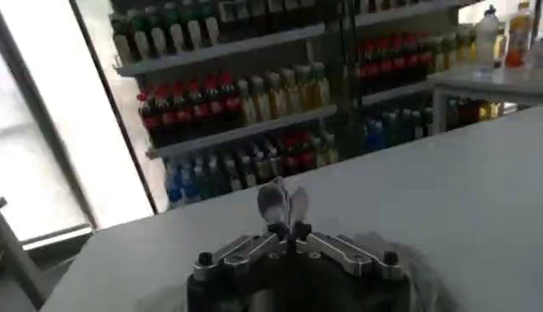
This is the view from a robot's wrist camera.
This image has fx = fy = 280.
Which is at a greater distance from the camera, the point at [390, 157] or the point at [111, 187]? From the camera's viewpoint, the farther of the point at [390, 157] and the point at [111, 187] is the point at [111, 187].
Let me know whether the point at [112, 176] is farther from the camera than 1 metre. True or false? True
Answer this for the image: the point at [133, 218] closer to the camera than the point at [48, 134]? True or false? False
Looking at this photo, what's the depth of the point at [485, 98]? The point at [485, 98] appears at a camera distance of 1.01 metres.
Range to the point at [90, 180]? In this image, the depth of the point at [90, 180] is roughly 1.85 metres.
